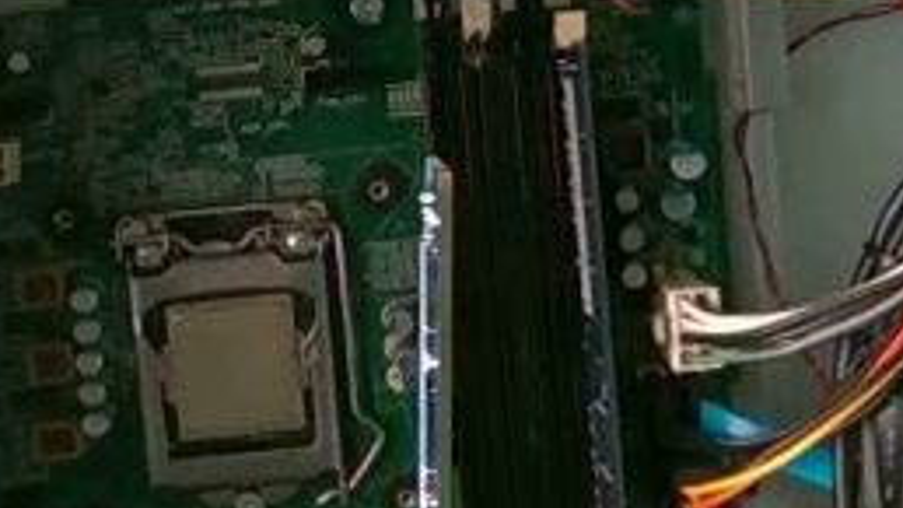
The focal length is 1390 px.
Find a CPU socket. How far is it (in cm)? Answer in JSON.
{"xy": [236, 285], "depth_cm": 32.7}
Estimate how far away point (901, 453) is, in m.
0.28
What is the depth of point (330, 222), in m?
0.33
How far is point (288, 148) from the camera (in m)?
0.33
